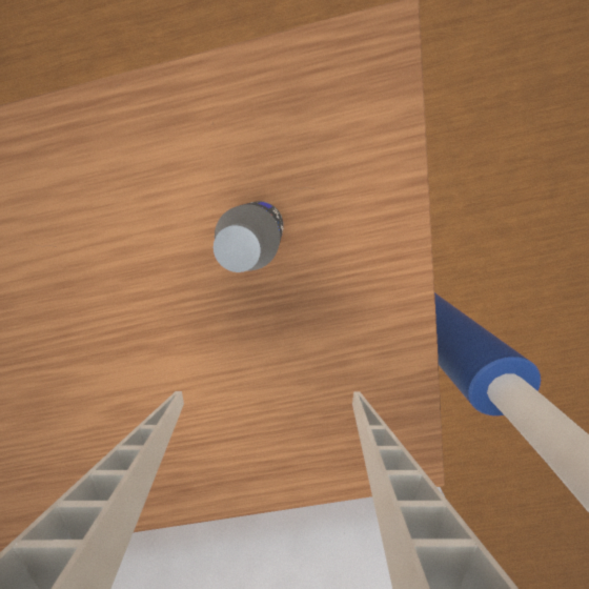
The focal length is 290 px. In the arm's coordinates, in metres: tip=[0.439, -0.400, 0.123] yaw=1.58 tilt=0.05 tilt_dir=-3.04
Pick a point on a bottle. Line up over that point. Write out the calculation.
Bottle: at (243, 241)
Spot straight below the gripper: (283, 271)
Offset right in the picture ≈ -0.020 m
Offset up in the picture ≈ 0.057 m
Picture right, in the arm's axes = (cos(yaw), sin(yaw)) = (cos(1.58), sin(1.58)) = (-0.009, 1.000)
Picture up, in the arm's axes = (-sin(yaw), cos(yaw)) = (-1.000, -0.009)
Move = offset right * picture right + offset up * picture up = -0.020 * (-0.009, 1.000) + 0.057 * (-1.000, -0.009) = (-0.057, -0.021) m
Goal = tip + move = (0.439, -0.400) + (-0.057, -0.021) = (0.382, -0.421) m
Length of the move = sqrt((-0.057)^2 + (-0.021)^2) = 0.061 m
Lined up already (within 0.02 m)? 0.061 >= 0.02, so no
